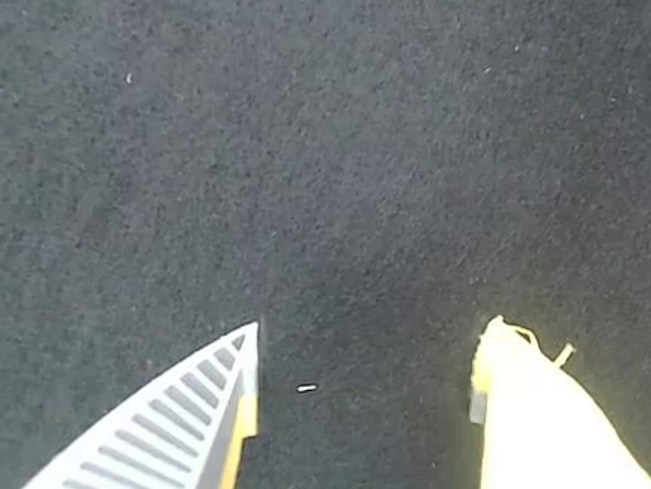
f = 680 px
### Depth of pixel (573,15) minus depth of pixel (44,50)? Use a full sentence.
Seen from the camera, pixel (573,15) lies further off than pixel (44,50) by about 2.2 cm.

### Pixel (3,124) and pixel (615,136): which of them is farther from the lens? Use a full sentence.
Of pixel (3,124) and pixel (615,136), the more remote from the camera is pixel (615,136).

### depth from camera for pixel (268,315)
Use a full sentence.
The camera is separated from pixel (268,315) by 15.5 cm.

